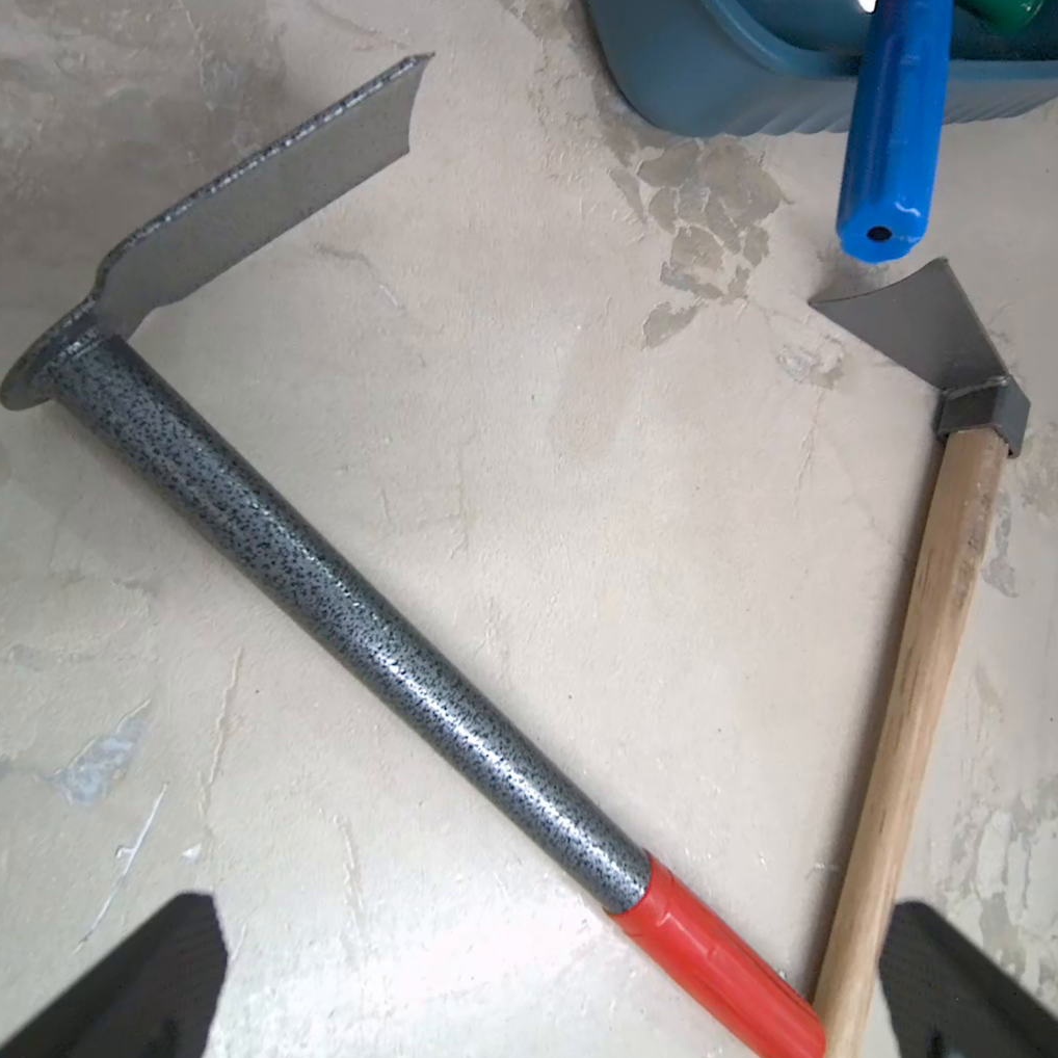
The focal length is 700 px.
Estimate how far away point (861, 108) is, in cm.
22.2
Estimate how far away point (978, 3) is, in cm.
40.1
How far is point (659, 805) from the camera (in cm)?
26.6
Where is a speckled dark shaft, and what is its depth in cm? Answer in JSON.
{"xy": [97, 377], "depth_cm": 17.0}
